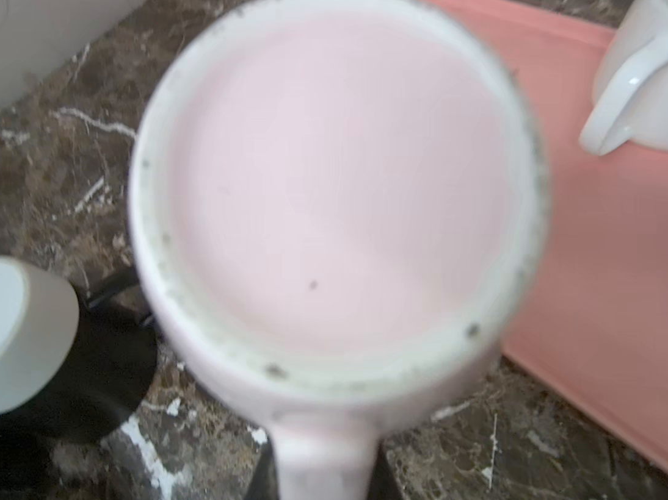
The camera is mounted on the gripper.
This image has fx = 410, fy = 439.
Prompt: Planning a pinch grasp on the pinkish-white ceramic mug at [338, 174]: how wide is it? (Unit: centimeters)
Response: The pinkish-white ceramic mug at [338, 174] has a width of 6.4 cm.

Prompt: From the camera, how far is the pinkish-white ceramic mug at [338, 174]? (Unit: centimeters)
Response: The pinkish-white ceramic mug at [338, 174] is at a depth of 6.1 cm.

